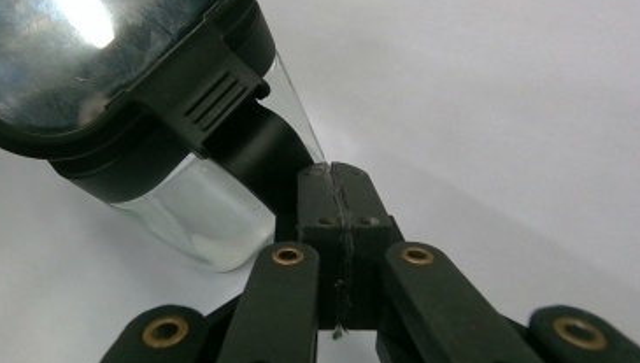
(1) Looking at this photo, what's the depth of point (519, 141)? Reply in plain English.
Solution: Somewhere near 15.5 centimeters.
(2) What's the distance to point (568, 225) from the camera position? Reply in plain English.
Solution: Around 13.4 centimeters.
(3) Identify whichever of point (374, 39) and point (304, 0) lies farther from the camera. Reply in plain English.
Solution: Point (304, 0) is the farther one.
